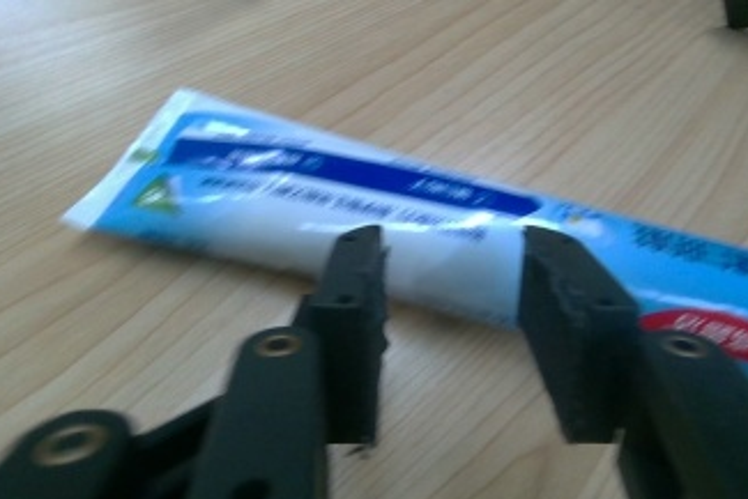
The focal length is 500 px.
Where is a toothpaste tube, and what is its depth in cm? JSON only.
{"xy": [452, 235], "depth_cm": 12.6}
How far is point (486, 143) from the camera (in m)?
0.180
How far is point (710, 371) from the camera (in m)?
0.068
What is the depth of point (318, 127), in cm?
17.4
